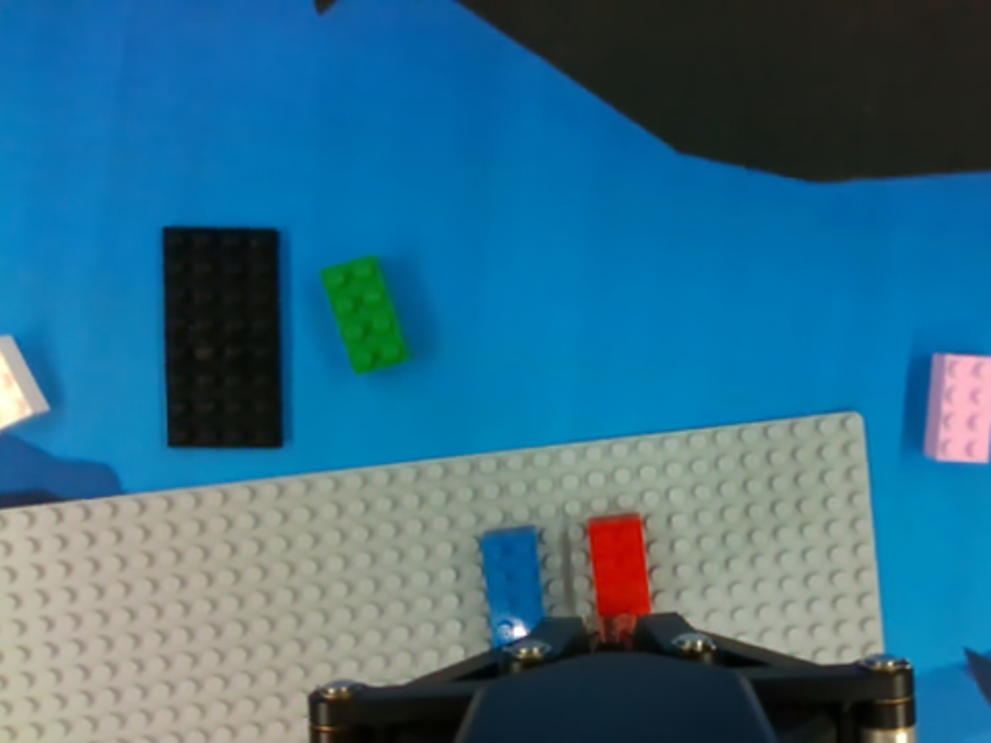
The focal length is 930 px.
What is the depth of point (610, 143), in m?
0.28
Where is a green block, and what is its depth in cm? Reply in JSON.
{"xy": [354, 279], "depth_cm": 27.0}
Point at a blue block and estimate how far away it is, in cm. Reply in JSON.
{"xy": [510, 545], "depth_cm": 27.5}
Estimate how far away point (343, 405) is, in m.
0.28
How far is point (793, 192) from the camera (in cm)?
28.2
